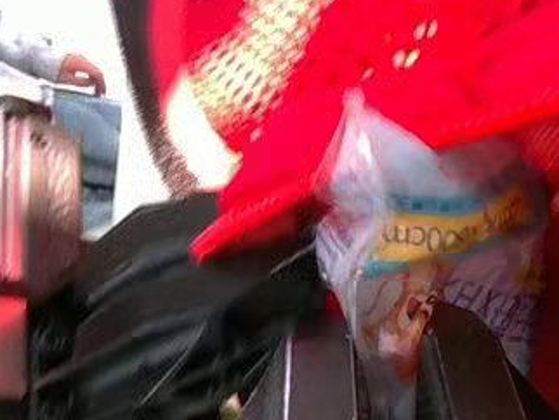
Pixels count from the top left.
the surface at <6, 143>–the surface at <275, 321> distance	8 cm
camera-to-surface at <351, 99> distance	8 cm
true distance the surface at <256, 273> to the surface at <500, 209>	3 cm
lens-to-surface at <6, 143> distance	15 cm
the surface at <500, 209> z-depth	8 cm
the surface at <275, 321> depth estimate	10 cm
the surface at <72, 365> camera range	12 cm
